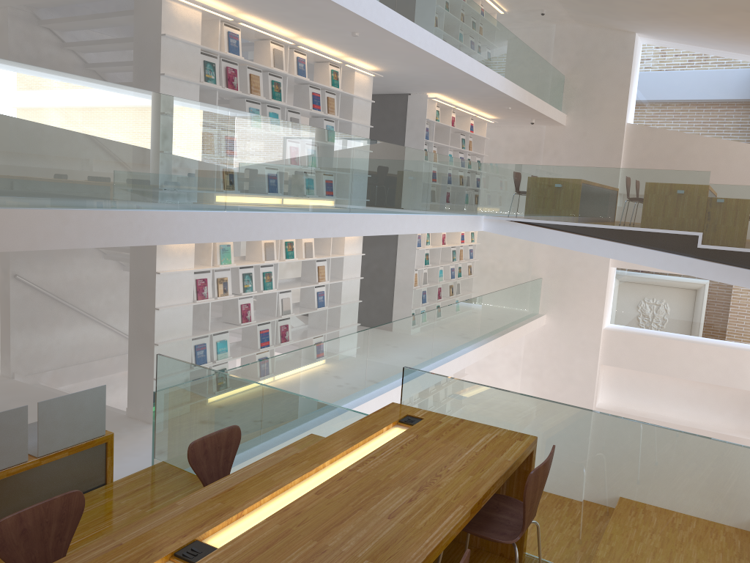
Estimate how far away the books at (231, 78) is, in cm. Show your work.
Edges: (231, 67), (232, 89)
True span ≈ 22.0 cm
Apparent span = √((232 − 231)² + (89 − 67)²) = 22 px
Focal length ≈ 650 px
Depth = focal length × true span / apparent span = 650 × 22.0 / 22 = 650.0 cm
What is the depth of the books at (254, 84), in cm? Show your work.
Edges: (254, 74), (255, 95)
True span ≈ 21.5 cm
Apparent span = √((255 − 254)² + (95 − 74)²) = 21 px
Depth = focal length × true span / apparent span = 650 × 21.5 / 21 = 665.5 cm
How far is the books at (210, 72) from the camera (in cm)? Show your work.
Edges: (209, 61), (210, 83)
True span ≈ 20.5 cm
Apparent span = √((210 − 209)² + (83 − 61)²) = 22 px
Depth = focal length × true span / apparent span = 650 × 20.5 / 22 = 605.7 cm
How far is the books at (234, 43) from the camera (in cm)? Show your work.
Edges: (233, 32), (234, 54)
True span ≈ 21.4 cm
Apparent span = √((234 − 233)² + (54 − 32)²) = 22 px
Depth = focal length × true span / apparent span = 650 × 21.4 / 22 = 632.3 cm
